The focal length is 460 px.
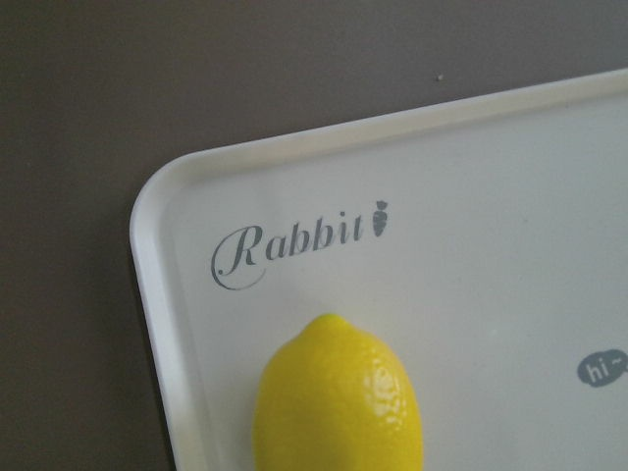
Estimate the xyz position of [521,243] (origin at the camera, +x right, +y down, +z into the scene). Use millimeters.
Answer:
(103, 3, 226)

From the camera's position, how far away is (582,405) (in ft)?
0.721

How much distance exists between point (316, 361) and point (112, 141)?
139mm

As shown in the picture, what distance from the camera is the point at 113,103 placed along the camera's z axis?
21.4 cm

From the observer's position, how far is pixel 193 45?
0.221 m

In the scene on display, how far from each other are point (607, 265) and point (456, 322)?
8.5cm

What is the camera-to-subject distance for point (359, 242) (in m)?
0.218

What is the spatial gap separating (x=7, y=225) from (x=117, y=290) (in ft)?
0.186

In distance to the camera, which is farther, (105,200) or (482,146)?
(482,146)

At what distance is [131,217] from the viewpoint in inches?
7.71

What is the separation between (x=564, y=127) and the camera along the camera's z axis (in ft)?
0.777

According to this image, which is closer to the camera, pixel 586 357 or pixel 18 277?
pixel 18 277

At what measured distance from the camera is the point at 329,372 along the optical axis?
0.158 m

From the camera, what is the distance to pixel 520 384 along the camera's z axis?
218 mm

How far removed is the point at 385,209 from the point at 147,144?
0.381 feet

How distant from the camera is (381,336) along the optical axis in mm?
214

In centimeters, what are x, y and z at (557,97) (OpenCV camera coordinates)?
(12.6, -7.3, 23.6)

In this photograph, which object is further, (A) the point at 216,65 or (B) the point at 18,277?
(A) the point at 216,65

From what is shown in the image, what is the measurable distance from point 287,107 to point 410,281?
103mm

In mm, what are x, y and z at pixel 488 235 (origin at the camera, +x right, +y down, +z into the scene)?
(86, -1, 225)

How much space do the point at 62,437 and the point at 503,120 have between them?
10.01 inches
